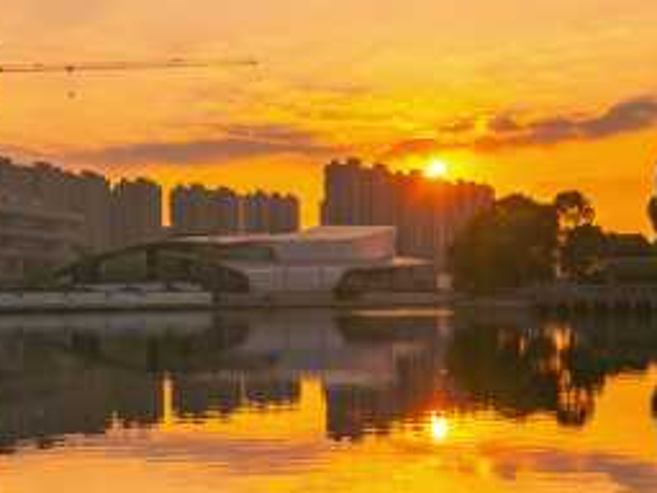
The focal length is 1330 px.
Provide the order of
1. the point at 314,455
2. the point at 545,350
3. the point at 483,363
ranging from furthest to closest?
the point at 545,350
the point at 483,363
the point at 314,455

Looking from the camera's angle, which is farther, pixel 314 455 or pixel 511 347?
pixel 511 347

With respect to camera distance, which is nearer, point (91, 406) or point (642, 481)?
point (642, 481)

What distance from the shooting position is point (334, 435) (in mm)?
25271

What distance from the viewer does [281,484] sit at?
62.0 ft

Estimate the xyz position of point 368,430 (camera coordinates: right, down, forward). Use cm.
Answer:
(79, 360, 2606)

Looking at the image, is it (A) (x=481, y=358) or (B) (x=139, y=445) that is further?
(A) (x=481, y=358)

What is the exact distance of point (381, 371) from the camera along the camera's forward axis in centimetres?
4458

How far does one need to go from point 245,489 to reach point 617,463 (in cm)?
586

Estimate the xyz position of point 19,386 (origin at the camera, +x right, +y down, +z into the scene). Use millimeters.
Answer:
(-8760, 3998, 38803)

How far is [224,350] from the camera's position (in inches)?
2431

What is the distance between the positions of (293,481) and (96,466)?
372 centimetres

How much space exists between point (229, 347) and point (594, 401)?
115 feet

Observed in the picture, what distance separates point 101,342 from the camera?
7130cm

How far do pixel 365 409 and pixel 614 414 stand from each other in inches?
229

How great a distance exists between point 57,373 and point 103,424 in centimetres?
1767

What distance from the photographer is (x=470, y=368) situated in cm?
4568

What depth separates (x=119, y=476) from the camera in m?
19.9

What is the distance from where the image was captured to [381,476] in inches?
771

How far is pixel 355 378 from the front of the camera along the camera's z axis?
4103cm

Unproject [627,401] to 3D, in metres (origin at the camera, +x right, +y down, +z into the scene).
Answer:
(7.09, 3.69, 31.01)

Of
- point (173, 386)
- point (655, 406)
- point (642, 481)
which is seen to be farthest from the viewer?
point (173, 386)

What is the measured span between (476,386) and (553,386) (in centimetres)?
216
